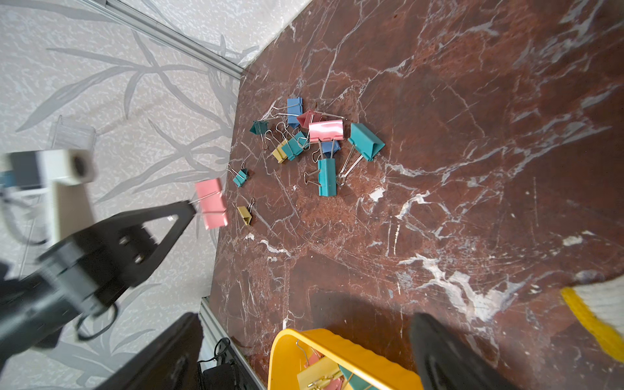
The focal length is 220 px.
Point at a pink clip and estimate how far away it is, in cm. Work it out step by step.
Pixel: (328, 130)
Opposite edges: (309, 132), (343, 129)
Size in pixels = √((343 - 309)² + (132 - 129)²) = 34 px
Real size ≈ 5.1 cm
Depth = focal length × real size / size in pixels = 220 × 5.1 / 34 = 33.0 cm
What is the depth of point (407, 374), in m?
0.20
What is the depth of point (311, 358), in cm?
29.8
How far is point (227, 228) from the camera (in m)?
0.64
